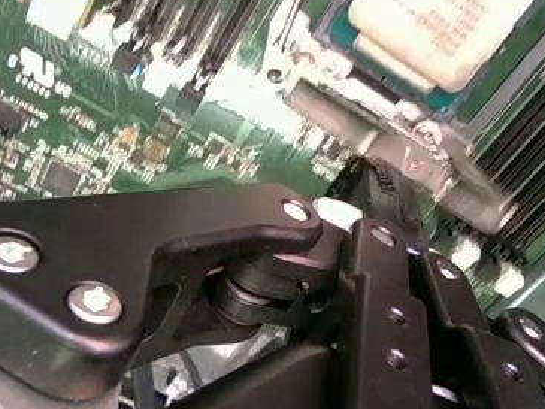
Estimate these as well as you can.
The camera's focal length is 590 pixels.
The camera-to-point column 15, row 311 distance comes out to 70 mm.
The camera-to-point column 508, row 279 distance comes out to 202 mm.
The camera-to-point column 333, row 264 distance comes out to 118 mm.
